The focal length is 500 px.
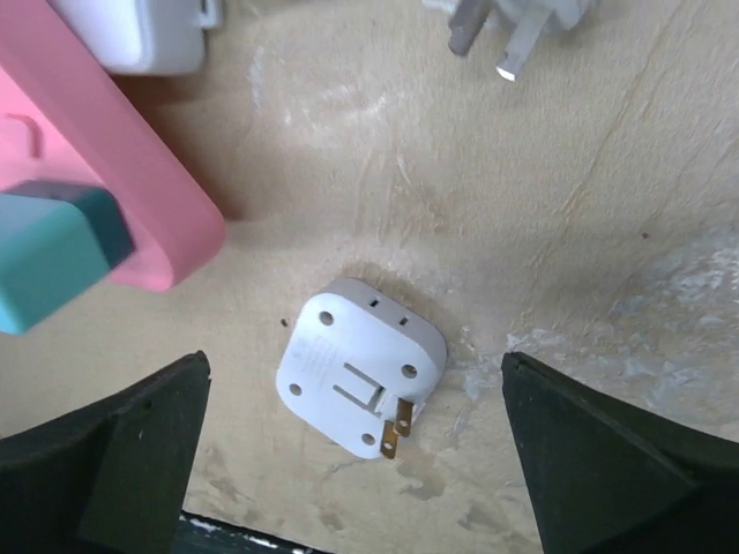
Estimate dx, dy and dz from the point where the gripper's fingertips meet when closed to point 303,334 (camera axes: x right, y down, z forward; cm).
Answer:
(-2.2, -0.6, 4.5)

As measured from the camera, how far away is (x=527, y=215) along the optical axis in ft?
0.52

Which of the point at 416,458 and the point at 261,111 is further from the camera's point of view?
the point at 416,458

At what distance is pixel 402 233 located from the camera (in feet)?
0.59

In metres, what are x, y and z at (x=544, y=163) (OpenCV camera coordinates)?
(0.053, -0.034, 0.152)

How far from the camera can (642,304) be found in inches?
6.05

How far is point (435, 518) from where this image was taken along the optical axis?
217mm

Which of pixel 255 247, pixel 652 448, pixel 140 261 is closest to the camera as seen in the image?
pixel 652 448

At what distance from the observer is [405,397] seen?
0.605 ft

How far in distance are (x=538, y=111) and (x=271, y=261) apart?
116 millimetres

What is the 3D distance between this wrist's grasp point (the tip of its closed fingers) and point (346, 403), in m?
0.05

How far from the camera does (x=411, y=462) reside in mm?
212

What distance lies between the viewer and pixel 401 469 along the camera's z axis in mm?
215

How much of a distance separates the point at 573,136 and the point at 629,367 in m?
0.08

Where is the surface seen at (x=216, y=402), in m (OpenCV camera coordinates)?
(-0.078, 0.064, 0.252)

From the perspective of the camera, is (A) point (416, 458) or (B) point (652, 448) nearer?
(B) point (652, 448)

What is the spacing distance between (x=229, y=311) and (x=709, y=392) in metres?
0.18

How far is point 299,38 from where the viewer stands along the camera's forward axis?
0.17m

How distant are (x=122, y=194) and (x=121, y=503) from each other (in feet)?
0.32

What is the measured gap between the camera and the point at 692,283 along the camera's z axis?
0.15 m

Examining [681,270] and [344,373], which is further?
[344,373]

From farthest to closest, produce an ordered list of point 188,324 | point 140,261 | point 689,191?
point 188,324 → point 140,261 → point 689,191

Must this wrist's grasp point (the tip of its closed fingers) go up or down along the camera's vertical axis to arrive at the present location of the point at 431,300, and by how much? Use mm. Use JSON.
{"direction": "up", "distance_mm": 20}

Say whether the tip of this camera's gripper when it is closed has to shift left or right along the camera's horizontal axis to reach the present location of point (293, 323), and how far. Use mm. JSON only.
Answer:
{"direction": "left", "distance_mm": 28}

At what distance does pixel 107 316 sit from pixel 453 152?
0.21 m

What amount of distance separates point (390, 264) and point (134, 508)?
0.377 ft

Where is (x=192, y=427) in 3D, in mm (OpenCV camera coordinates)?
(-47, 40, 130)
